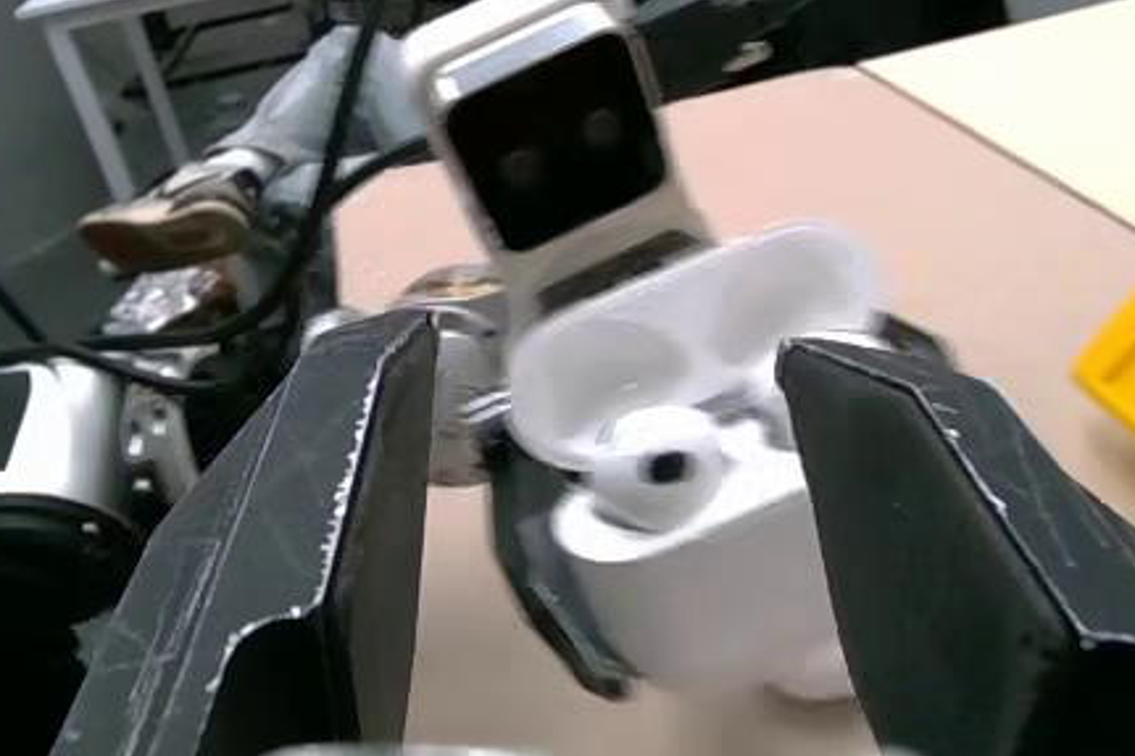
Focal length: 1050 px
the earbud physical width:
0.7 inches
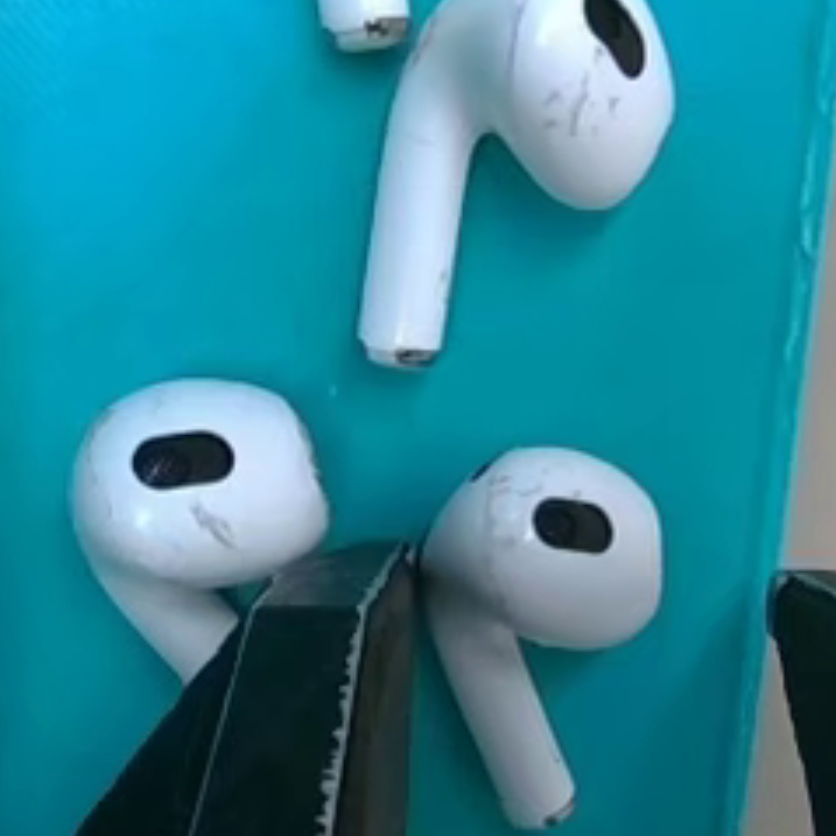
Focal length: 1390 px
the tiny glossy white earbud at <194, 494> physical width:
0.7 inches
